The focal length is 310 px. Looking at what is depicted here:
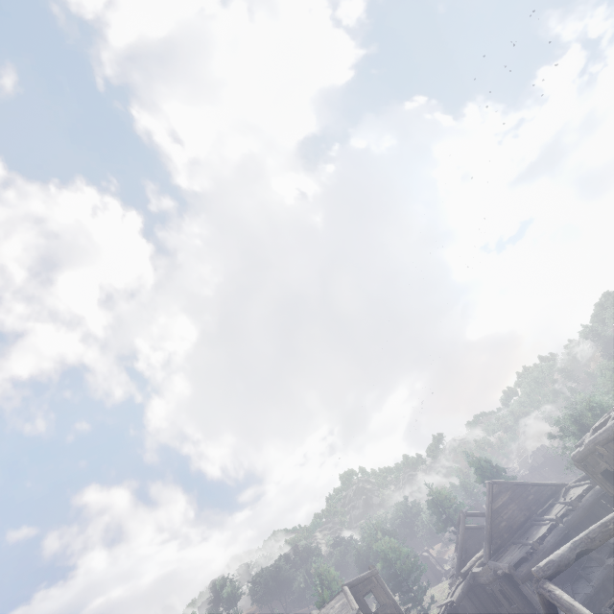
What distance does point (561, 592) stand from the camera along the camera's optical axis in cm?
901

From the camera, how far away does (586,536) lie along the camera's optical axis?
32.8ft

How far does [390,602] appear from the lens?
19.7 metres

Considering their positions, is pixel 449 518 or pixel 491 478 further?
pixel 449 518

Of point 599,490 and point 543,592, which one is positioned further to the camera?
point 599,490

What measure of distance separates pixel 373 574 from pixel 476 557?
1009cm

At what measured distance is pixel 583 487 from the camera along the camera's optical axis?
20781mm

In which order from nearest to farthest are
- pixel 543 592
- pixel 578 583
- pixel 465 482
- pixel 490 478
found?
1. pixel 543 592
2. pixel 578 583
3. pixel 490 478
4. pixel 465 482

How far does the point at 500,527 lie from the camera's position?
21359 mm

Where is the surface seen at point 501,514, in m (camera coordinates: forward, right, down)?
(21.83, 13.81, 14.77)

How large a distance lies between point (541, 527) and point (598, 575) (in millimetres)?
2995

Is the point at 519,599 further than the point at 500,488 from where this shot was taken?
No

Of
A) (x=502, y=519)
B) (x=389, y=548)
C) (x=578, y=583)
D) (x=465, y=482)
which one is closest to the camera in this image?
(x=578, y=583)

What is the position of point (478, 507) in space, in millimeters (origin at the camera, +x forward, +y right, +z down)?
(52312, 29181, 34085)

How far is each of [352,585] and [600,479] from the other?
16.1m

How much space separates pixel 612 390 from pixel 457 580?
107ft

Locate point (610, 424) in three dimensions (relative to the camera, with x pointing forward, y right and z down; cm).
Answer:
(1309, 1294, 501)

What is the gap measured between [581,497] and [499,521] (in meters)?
6.24

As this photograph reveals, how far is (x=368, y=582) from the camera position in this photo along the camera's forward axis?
67.3 ft

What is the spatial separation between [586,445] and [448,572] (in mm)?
51601

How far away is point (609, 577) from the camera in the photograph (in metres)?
18.7

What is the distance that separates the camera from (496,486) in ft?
75.5

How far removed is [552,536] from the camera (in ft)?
61.5
